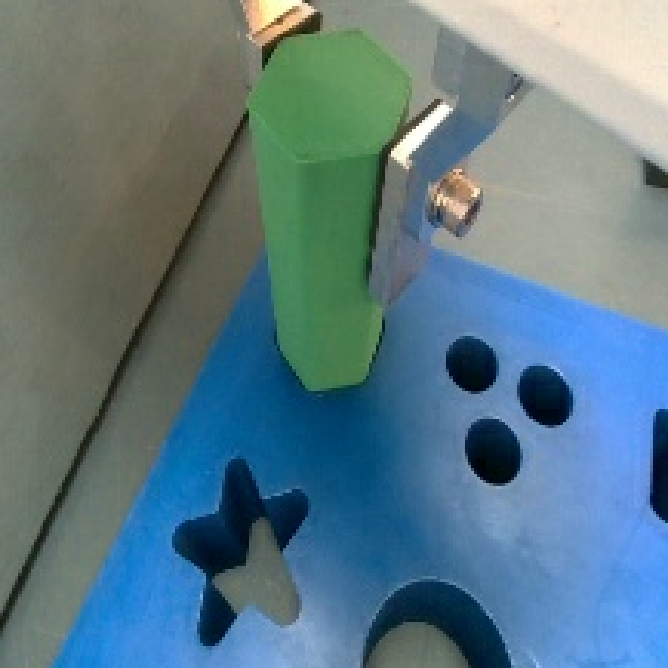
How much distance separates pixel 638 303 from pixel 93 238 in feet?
0.933

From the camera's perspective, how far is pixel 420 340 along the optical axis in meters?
0.193

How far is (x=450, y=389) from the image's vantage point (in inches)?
7.21

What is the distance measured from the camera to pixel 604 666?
14.4 centimetres

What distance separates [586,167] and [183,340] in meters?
0.252

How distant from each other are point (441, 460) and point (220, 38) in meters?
0.263

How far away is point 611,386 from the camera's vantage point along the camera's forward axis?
181 millimetres

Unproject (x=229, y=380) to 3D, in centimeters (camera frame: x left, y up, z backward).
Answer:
(4.2, -1.4, -19.0)

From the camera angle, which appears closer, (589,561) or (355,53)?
(355,53)

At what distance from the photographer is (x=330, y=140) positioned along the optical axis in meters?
0.112

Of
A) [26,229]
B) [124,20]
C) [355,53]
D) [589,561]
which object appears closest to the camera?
[355,53]

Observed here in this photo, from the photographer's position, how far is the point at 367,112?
0.116 metres

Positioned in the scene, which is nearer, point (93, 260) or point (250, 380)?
point (250, 380)

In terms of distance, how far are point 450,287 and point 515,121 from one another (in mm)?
165

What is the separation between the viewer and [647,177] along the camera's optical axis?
28.4 centimetres

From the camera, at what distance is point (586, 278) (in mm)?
264

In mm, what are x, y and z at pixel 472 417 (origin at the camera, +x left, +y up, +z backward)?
(-50, -22, -178)

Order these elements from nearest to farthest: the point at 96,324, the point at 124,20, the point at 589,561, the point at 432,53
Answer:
the point at 589,561
the point at 96,324
the point at 124,20
the point at 432,53

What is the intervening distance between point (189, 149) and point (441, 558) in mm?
231

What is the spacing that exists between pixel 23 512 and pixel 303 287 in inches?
6.42

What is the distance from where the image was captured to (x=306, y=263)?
131 mm

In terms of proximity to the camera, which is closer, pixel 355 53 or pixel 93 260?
pixel 355 53

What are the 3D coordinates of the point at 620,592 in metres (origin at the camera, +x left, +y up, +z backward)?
(-0.087, -0.059, -0.152)
